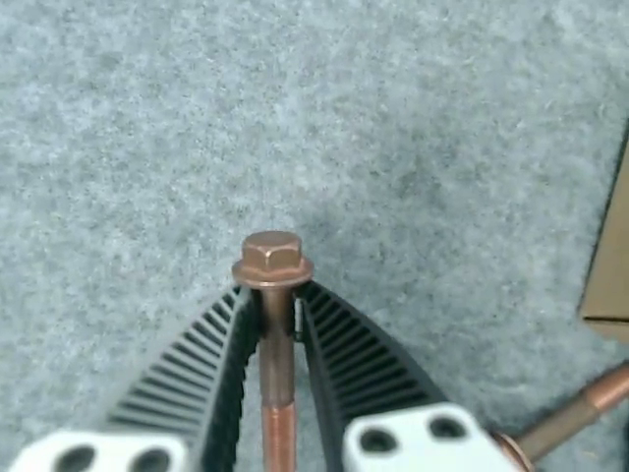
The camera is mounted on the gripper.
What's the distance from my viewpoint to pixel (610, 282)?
Its depth is about 16.0 centimeters.
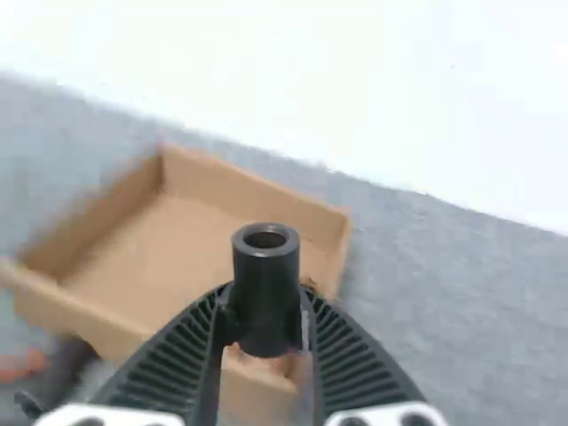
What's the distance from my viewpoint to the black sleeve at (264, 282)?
Its depth is about 10.4 centimeters.
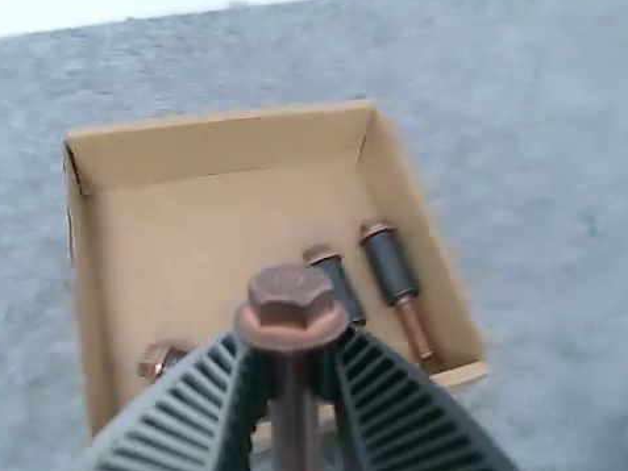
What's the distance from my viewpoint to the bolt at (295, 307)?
Its depth is about 10.3 centimeters.
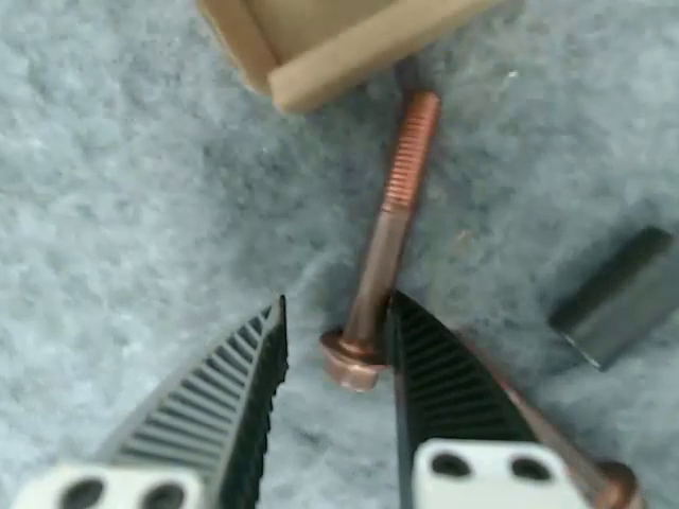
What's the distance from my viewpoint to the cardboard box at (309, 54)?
Its depth is about 8.9 centimeters.
